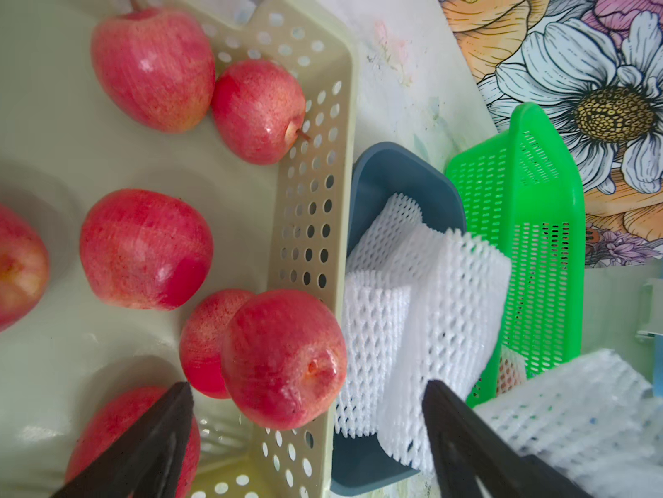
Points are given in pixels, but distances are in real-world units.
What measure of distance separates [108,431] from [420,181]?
28.6cm

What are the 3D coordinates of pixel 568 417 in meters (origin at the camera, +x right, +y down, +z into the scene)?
(0.121, 0.081, 0.156)

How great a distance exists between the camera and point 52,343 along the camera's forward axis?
0.474ft

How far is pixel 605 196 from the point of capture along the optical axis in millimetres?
562

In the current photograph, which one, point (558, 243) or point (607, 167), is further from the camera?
point (607, 167)

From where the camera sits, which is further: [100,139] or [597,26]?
[597,26]

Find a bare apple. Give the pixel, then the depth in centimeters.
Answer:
[284, 357], 11.6 centimeters

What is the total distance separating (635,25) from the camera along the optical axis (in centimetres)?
37.1

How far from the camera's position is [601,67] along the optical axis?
41.6 centimetres

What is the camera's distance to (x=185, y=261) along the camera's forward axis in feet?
0.450

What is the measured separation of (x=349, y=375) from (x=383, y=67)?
31.2 centimetres

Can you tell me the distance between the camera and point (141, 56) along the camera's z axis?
0.130 m

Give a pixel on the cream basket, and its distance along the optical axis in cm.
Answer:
(312, 216), 18.9 cm

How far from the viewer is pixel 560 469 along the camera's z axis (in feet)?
0.493

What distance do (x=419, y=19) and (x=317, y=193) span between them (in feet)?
1.091

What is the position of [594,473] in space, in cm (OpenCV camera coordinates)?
(12.4, 9.9, 14.5)

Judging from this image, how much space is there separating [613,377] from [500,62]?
18.55 inches

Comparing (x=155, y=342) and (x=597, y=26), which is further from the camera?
(x=597, y=26)

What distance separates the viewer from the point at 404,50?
0.348m
